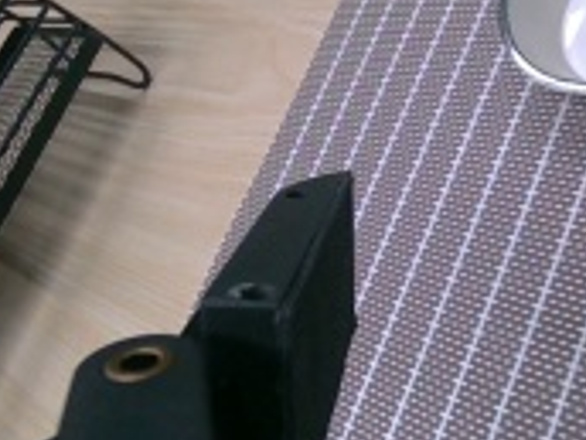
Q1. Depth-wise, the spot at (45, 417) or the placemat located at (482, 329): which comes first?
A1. placemat located at (482, 329)

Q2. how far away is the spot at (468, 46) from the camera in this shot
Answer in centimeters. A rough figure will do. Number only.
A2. 20

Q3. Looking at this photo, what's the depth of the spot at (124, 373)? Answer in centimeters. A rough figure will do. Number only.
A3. 7

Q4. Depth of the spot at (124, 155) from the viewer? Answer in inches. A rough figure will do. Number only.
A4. 12

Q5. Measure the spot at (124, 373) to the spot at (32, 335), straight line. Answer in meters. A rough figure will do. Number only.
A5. 0.24

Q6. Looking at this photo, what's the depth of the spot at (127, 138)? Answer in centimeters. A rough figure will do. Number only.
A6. 31

